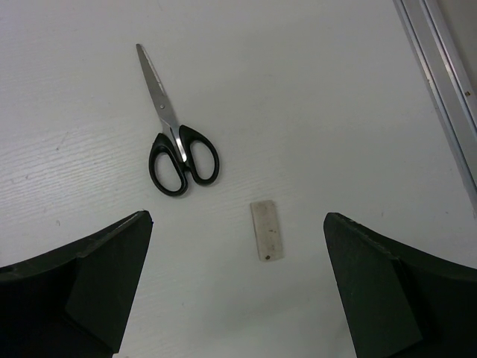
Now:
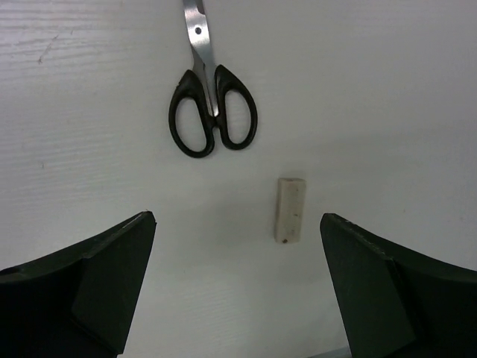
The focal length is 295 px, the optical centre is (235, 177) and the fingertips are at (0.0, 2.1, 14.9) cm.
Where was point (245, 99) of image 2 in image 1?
[207, 146]
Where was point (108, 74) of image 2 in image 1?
[103, 148]
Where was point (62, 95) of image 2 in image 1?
[73, 169]
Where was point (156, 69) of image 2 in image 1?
[137, 138]
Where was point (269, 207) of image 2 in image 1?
[247, 230]
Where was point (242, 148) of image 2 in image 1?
[211, 183]
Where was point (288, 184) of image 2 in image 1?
[256, 205]
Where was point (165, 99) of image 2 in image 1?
[145, 158]
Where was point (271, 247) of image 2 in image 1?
[256, 266]
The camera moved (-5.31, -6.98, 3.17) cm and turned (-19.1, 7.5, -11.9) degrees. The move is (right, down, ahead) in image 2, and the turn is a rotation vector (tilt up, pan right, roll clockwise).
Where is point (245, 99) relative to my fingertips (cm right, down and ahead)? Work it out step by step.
In image 1: (207, 146)
Lens distortion: small
Without the rotation = (207, 146) rotated by (19.1, -7.5, 11.9) degrees = (181, 27)
Disparity in y = 27 - 99 = -72 px
Pixels from centre = 27 - 177 = -150 px
Depth = (focal length · move down - pixels from centre · move ahead) / disparity = (295 · (-6.98) - (-150) · 3.17) / (-72) = (-2059.1 - (-475.5)) / (-72) = -1583.6 / (-72) = 22.0 cm
Right of the camera = (x - centre x) · depth / focal length = (245 - 235) · 22.0 / 295 = 0.7 cm
Down from the camera = (y - centre y) · depth / focal length = (99 - 177) · 22.0 / 295 = -5.8 cm
Offset = (right, down, depth) - fingertips = (0.7, -5.8, 22.0) - (0.0, 2.1, 14.9) = (0.7, -7.9, 7.1) cm
Is that point where the fingertips would close? no
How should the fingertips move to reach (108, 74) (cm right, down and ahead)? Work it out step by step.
In image 1: (103, 148)
Lens distortion: small
Without the rotation = (103, 148) rotated by (19.1, -7.5, 11.9) degrees = (56, -3)
Disparity in y = -3 - 74 = -77 px
Pixels from centre = -3 - 177 = -180 px
Depth = (focal length · move down - pixels from centre · move ahead) / disparity = (295 · (-6.98) - (-180) · 3.17) / (-77) = (-2059.1 - (-570.6)) / (-77) = -1488.5 / (-77) = 19.3 cm
Right of the camera ≈ -8.5 cm
Down from the camera ≈ -6.9 cm
Offset = (right, down, depth) - fingertips = (-8.5, -6.9, 19.3) - (0.0, 2.1, 14.9) = (-8.5, -9.0, 4.4) cm
Is that point where the fingertips would close? no
